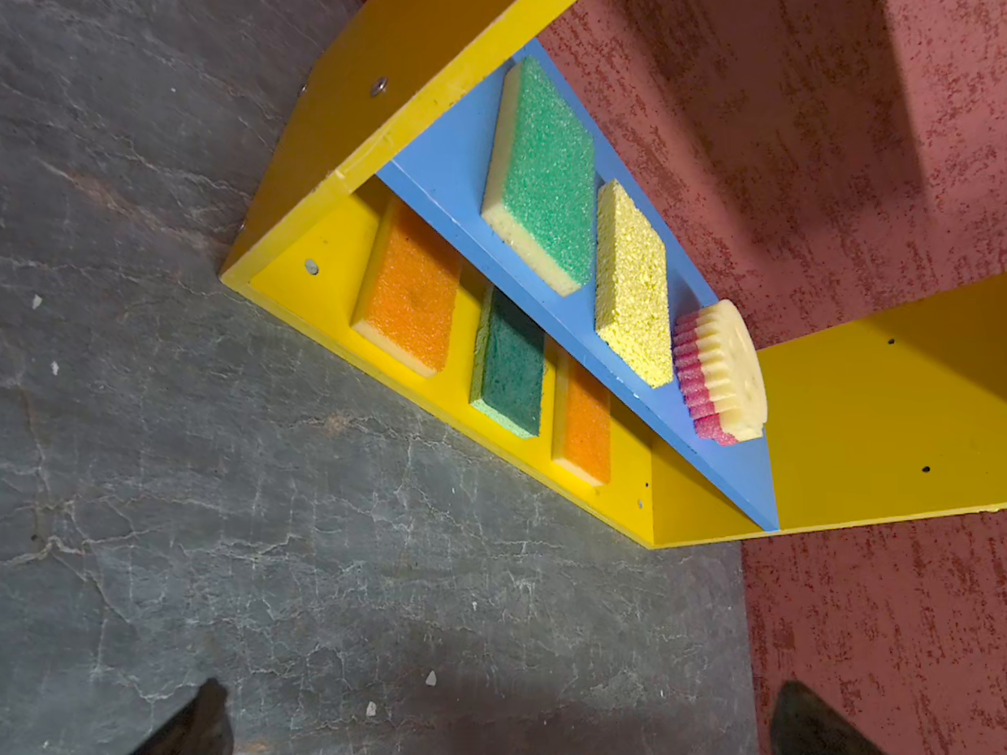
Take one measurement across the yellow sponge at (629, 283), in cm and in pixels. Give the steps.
Actual size ≈ 12.6 cm
Opposite edges: (624, 191), (635, 371)
Size in the image = √((635 − 624)² + (371 − 191)²) = 180 px
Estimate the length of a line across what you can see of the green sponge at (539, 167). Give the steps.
Actual size ≈ 12.3 cm
Opposite edges: (537, 273), (541, 66)
Size in the image = √((541 − 537)² + (273 − 66)²) = 207 px
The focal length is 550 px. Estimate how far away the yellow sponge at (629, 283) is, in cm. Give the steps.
Distance = focal length × actual size / size in the image = 550 × 12.6 / 180 = 38.5 cm
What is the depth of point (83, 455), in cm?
24.6
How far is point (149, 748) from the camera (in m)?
0.079
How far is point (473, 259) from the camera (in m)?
0.276
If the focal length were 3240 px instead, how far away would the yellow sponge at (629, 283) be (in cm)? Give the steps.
Distance = focal length × actual size / size in the image = 3240 × 12.6 / 180 = 226.8 cm
